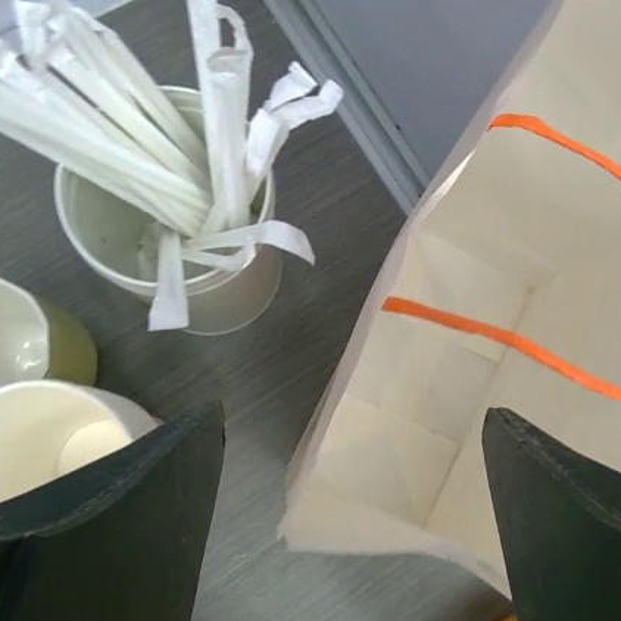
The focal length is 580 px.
(1) Sideways, where's the paper bag near (x=527, y=242) compared to the fingertips?
Solution: 4.5 inches right
(2) How far does the camera sit from the paper bag near (x=527, y=242)?
Solution: 15.5 inches
